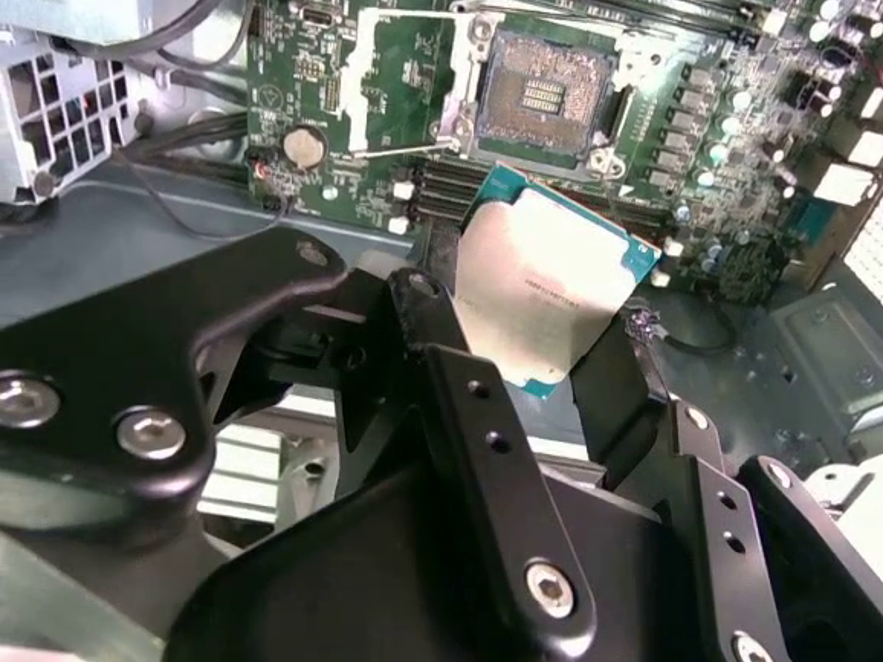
Q1. Measure the chip seen at (x=547, y=90) to the green motherboard seen at (x=674, y=95), straight line.
Options: 6cm | 3cm
A1. 6cm

Q2. Tell me how wide the chip seen at (x=547, y=90) is.
Options: 6cm | 8cm
A2. 6cm

